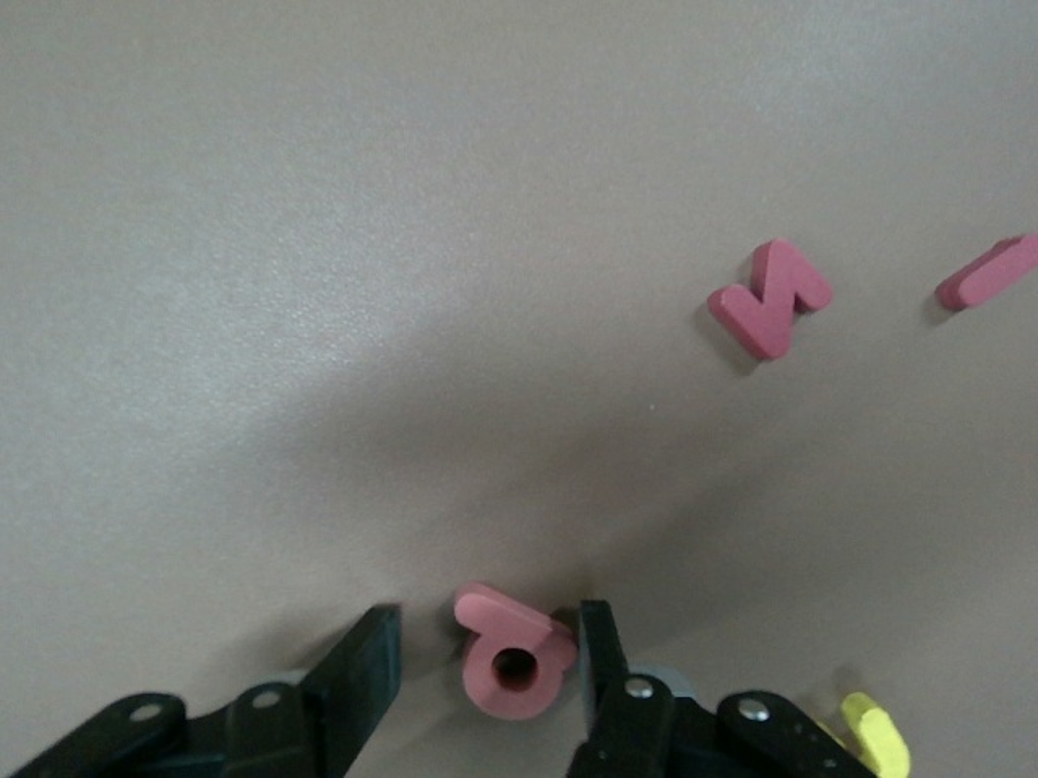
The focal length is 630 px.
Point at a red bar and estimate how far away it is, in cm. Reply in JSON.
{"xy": [986, 273], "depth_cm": 16.5}
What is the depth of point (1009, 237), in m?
0.173
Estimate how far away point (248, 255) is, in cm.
14.7
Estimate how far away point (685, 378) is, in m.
0.163
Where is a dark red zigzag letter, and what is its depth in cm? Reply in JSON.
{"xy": [769, 297], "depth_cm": 15.6}
